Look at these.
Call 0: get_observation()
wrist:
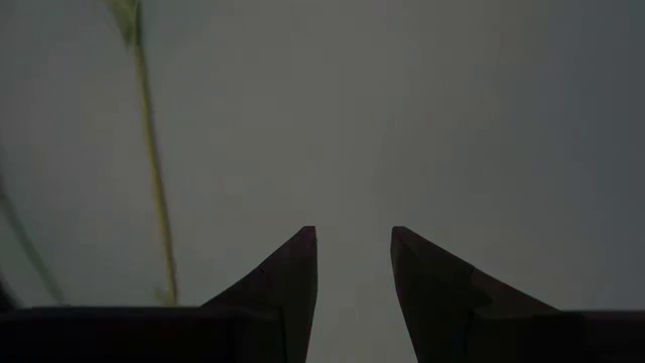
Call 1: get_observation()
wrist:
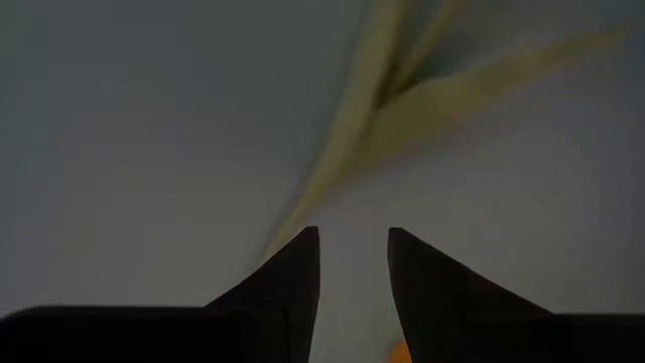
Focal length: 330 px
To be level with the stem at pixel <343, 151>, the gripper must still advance 34 mm.
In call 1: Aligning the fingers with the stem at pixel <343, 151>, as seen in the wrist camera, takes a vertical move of 21 mm up.
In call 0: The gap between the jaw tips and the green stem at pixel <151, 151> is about 189 mm.
